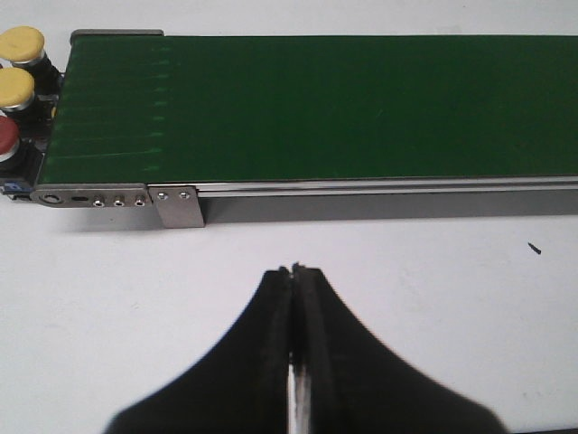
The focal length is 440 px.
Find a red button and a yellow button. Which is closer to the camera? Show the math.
Red button: pixel (9, 128), depth ≈ 32.7 cm
Yellow button: pixel (21, 42), depth ≈ 36.5 cm
Comparison: 32.7 < 36.5
Answer: red button
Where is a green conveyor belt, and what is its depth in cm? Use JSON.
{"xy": [157, 108], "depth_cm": 35.0}
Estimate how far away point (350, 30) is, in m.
0.50
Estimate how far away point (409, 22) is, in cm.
51.0
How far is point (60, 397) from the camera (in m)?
0.31
